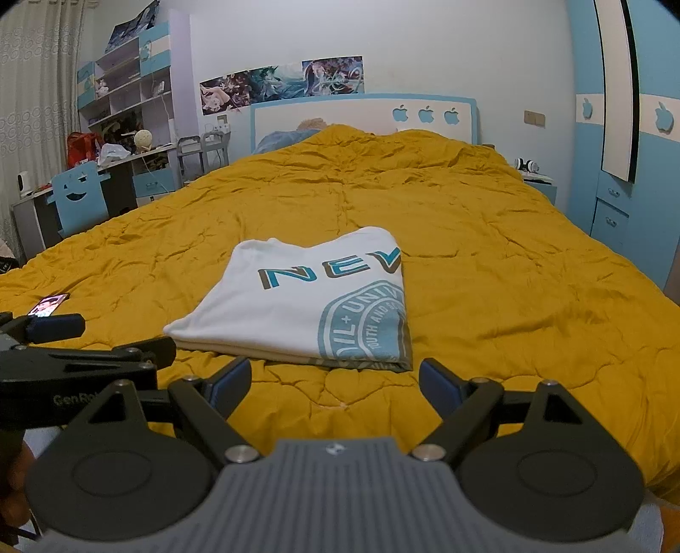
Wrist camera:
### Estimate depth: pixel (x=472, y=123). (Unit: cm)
174.9 centimetres

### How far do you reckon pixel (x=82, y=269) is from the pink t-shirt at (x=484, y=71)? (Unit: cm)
I don't see a pink t-shirt.

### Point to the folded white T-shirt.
(x=297, y=306)

